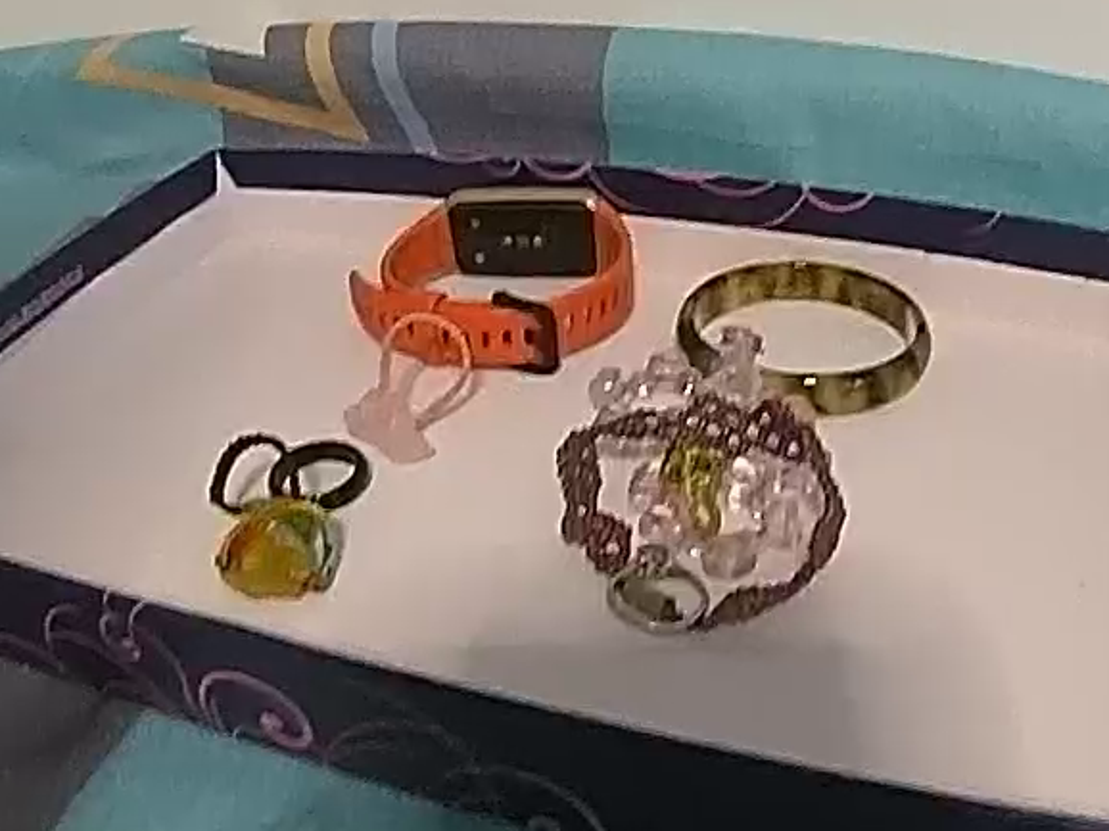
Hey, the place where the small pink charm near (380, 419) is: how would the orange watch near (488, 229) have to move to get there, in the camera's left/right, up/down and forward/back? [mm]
18 millimetres to the left; 59 millimetres down; 53 millimetres back
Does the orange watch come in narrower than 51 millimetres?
no
